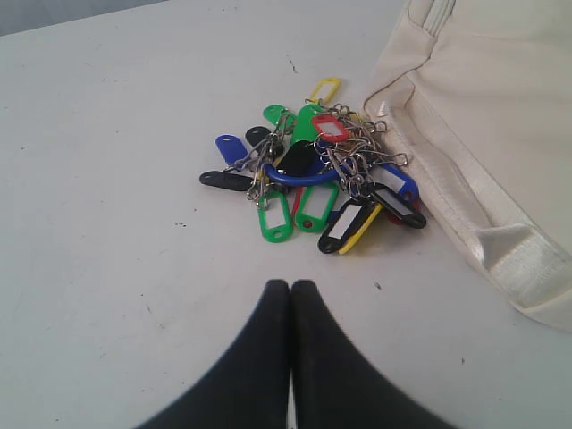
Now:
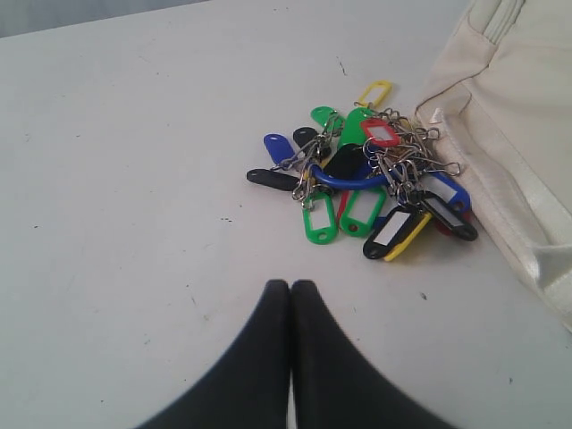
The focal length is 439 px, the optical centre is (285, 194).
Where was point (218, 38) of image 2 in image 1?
[166, 41]
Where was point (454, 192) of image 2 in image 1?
[403, 182]
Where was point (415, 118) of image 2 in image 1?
[363, 112]
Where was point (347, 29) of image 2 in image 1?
[296, 27]
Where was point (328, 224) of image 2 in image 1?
[283, 222]
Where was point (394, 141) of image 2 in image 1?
[344, 136]
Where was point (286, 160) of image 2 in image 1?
[239, 160]
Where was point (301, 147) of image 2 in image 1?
[254, 147]
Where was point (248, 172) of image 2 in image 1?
[202, 175]
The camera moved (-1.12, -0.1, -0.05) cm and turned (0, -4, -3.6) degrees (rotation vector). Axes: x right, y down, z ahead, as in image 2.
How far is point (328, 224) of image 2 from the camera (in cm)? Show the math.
In image 1: (283, 222)
Lens distortion: small
With the camera's turn undone = (283, 222) rotated by (0, 4, 3.6) degrees = (312, 223)
Shift in x = 312 - 328 = -16 px
Pixels from centre = 312 - 285 = 27 px
Depth = (focal length * move right - pixels from centre * move ahead) / shift = (439 * (-1.12) - 27 * (-0.05)) / (-16) = (-491.68 - (-1.35)) / (-16) = -490.33 / (-16) = 30.6 cm
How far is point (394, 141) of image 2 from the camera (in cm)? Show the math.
In image 1: (344, 136)
Lens distortion: small
With the camera's turn undone = (344, 136) rotated by (0, 4, 3.6) degrees = (379, 140)
Shift in x = 379 - 394 = -15 px
Pixels from centre = 379 - 285 = 94 px
Depth = (focal length * move right - pixels from centre * move ahead) / shift = (439 * (-1.12) - 94 * (-0.05)) / (-15) = (-491.68 - (-4.7)) / (-15) = -486.98 / (-15) = 32.5 cm
